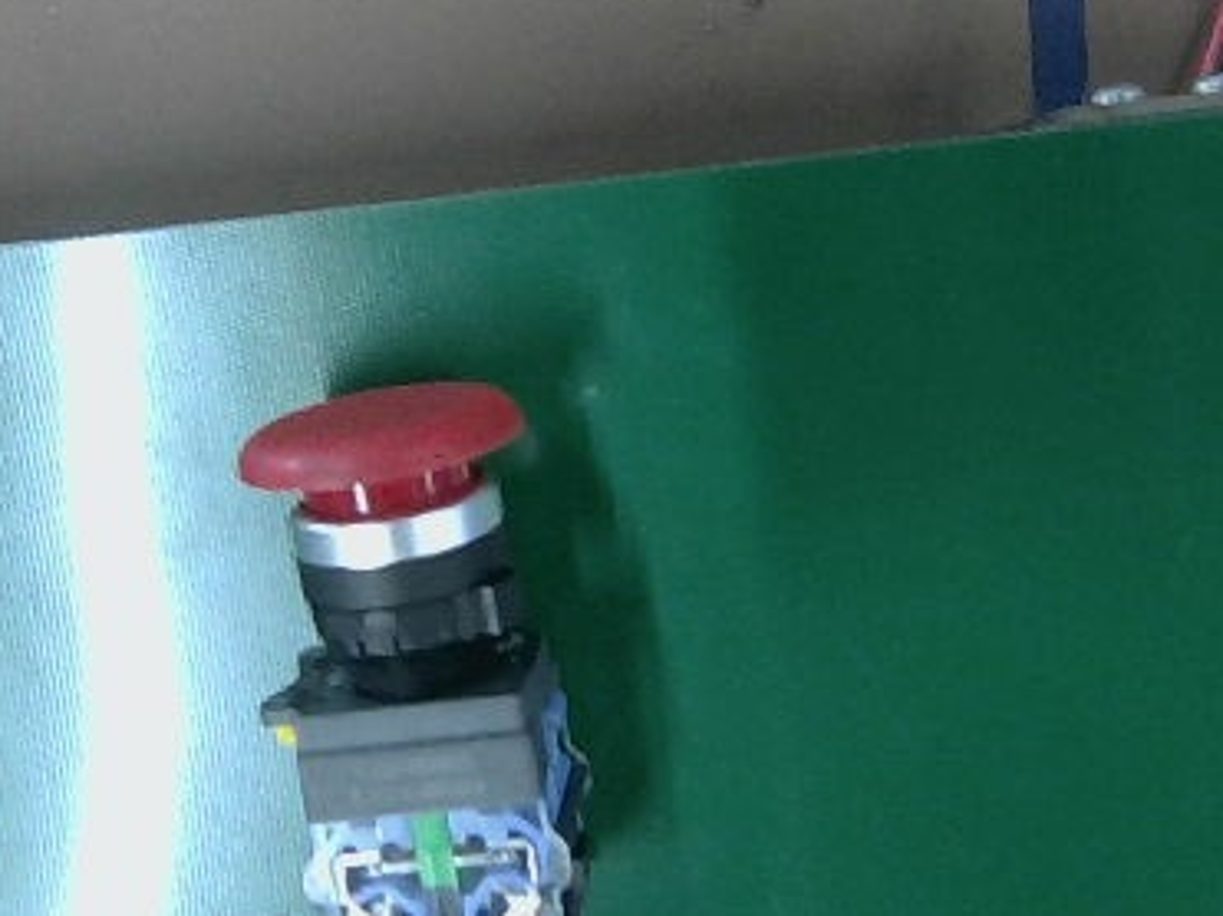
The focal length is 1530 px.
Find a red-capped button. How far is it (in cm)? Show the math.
Pixel: (387, 449)
Opposite edges: (238, 471), (516, 436)
Size in the image = sqrt((516 - 238)**2 + (471 - 436)**2) = 280 px
Actual size ~ 3.8 cm
Distance = focal length * actual size / size in the image = 1530 * 3.8 / 280 = 20.8 cm
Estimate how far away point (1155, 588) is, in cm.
22.6
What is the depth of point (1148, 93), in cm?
28.4
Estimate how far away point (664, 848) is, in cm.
23.5
